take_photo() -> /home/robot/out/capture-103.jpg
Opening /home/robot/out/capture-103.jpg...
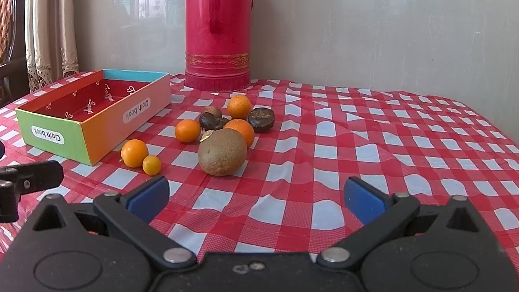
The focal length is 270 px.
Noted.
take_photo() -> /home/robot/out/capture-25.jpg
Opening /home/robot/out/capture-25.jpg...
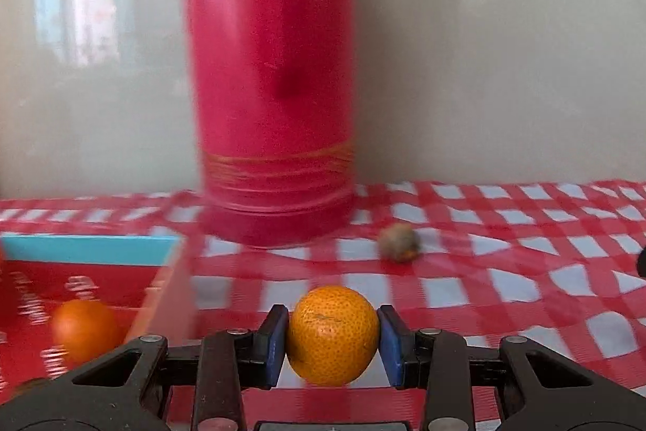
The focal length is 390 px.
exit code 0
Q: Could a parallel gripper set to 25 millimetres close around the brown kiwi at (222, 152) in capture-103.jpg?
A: no
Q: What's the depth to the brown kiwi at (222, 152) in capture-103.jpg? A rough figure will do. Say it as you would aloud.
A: two hundred seventy-one millimetres
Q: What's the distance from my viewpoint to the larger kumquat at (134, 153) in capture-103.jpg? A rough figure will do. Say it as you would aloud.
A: two hundred seventy-seven millimetres
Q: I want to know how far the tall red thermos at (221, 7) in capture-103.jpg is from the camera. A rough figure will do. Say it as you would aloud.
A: four hundred seventy-five millimetres
